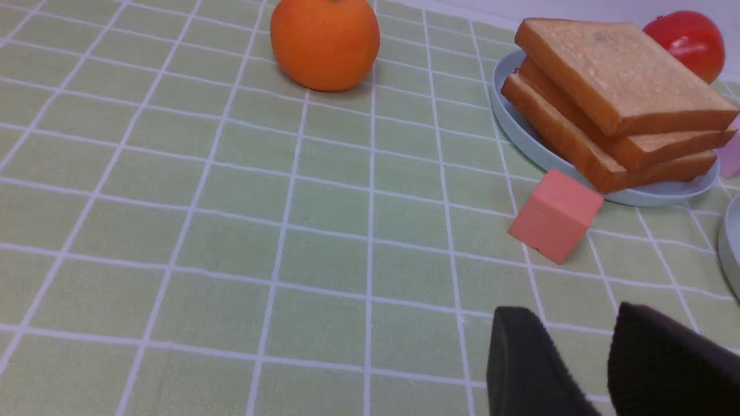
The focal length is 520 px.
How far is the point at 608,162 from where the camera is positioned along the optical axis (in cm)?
33.0

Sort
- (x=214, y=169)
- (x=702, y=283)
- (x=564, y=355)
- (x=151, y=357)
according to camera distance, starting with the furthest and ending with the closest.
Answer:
1. (x=702, y=283)
2. (x=214, y=169)
3. (x=564, y=355)
4. (x=151, y=357)

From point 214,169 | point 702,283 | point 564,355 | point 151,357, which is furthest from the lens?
point 702,283

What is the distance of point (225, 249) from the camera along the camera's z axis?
0.259 m

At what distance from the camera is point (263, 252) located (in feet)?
0.865

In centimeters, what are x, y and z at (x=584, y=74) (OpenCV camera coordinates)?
(13.5, -9.0, 33.6)

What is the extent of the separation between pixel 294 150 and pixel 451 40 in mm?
232

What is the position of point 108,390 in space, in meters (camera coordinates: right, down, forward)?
(-0.101, 0.067, 0.201)

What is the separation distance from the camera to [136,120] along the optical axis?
1.004 feet

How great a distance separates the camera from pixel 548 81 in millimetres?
363

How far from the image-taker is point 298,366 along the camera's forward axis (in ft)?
0.743

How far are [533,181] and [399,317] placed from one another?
0.162 m

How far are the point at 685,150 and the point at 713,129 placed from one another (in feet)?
0.101

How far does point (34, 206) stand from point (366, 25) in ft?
0.726

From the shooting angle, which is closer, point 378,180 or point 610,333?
point 610,333

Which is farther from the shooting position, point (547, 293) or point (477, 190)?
point (477, 190)

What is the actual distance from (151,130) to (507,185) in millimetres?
226

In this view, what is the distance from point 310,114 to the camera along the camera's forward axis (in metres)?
0.352

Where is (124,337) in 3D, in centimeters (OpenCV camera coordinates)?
(-10.3, 5.1, 21.6)

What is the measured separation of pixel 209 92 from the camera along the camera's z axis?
0.341m

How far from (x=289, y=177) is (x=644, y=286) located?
22.2 cm

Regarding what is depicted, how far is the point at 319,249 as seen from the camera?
274 millimetres
